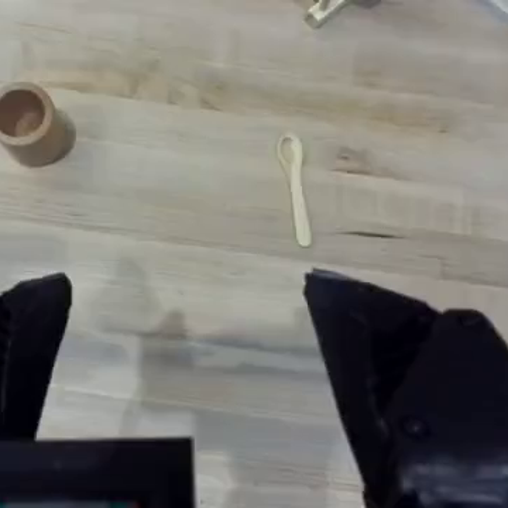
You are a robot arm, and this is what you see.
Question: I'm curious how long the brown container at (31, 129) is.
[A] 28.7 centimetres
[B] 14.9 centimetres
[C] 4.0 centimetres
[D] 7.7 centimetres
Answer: [D]

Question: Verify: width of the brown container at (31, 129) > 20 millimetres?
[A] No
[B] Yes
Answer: [B]

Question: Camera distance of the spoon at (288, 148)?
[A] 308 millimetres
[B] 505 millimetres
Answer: [B]

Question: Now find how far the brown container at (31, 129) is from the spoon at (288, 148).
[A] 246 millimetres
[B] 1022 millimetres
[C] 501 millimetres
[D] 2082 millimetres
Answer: [A]

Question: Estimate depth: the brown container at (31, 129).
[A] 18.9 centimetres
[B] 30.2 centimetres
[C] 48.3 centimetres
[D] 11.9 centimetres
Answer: [C]

